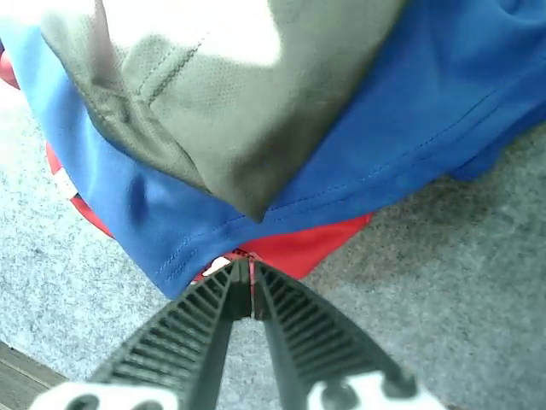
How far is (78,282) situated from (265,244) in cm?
15.1

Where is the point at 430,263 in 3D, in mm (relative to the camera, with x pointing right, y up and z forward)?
(84, -30, 203)

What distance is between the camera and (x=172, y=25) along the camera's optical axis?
0.143m

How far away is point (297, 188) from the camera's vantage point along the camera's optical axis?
0.159 m

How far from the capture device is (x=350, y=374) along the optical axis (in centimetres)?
8.2

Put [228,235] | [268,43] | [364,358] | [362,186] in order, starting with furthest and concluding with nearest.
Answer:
[228,235] → [362,186] → [268,43] → [364,358]

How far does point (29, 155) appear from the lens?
10.84 inches

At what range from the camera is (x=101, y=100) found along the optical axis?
0.152 meters

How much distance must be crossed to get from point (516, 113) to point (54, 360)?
320 mm

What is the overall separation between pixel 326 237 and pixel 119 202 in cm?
10.4

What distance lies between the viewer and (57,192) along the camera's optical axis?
27.1 cm

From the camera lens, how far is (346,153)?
0.149 metres

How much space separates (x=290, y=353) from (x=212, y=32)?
111 mm

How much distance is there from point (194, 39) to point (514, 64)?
0.134 metres

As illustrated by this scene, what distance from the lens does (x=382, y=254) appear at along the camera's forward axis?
211 millimetres

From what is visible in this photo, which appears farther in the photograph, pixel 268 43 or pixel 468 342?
pixel 468 342

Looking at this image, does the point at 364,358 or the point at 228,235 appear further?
the point at 228,235

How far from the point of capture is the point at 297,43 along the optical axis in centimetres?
12.8

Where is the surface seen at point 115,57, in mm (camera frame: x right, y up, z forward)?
(-62, 59, 154)

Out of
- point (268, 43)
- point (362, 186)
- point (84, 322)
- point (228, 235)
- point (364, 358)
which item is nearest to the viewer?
point (364, 358)

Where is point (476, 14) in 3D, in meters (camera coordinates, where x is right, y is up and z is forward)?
(0.086, 0.080, 0.161)

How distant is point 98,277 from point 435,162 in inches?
8.84

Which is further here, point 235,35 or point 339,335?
point 235,35
